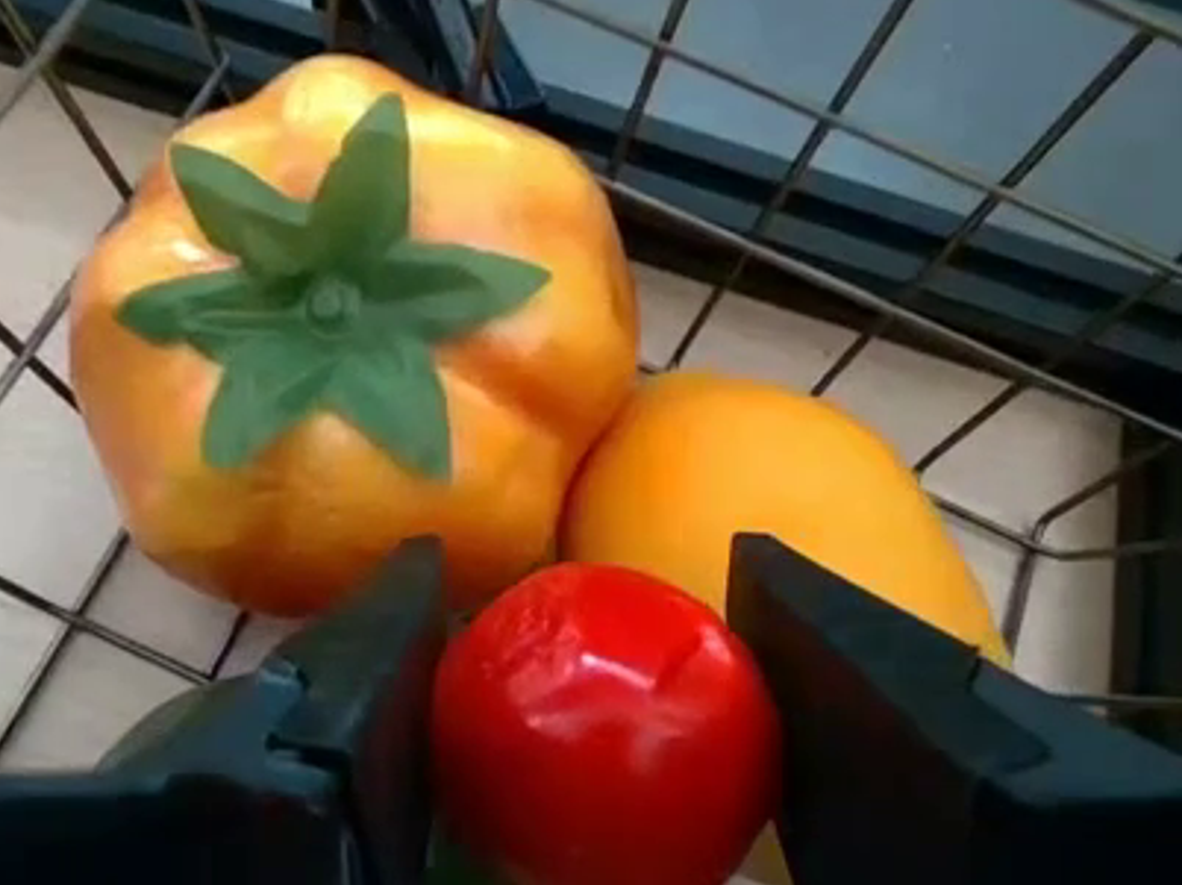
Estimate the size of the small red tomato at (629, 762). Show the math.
Real size: about 3.2 cm
Opposite edges: (470, 626), (740, 857)
Size in pixels = sqrt((740 - 470)^2 + (857 - 626)^2) = 355 px
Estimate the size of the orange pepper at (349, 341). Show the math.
Real size: about 7.2 cm
Opposite edges: (227, 597), (463, 107)
Size in pixels = sqrt((463 - 227)^2 + (597 - 107)^2) = 544 px
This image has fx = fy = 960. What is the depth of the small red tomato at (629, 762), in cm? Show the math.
Depth = focal length * real size / size in pixels = 960 * 3.2 / 355 = 8.7 cm
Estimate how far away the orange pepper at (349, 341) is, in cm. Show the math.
Depth = focal length * real size / size in pixels = 960 * 7.2 / 544 = 12.7 cm
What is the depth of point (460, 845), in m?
0.09
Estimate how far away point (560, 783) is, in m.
0.08
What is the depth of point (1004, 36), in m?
0.23
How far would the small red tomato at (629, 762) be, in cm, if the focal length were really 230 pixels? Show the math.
Depth = focal length * real size / size in pixels = 230 * 3.2 / 355 = 2.1 cm
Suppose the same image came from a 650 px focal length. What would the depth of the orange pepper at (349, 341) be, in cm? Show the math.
Depth = focal length * real size / size in pixels = 650 * 7.2 / 544 = 8.6 cm
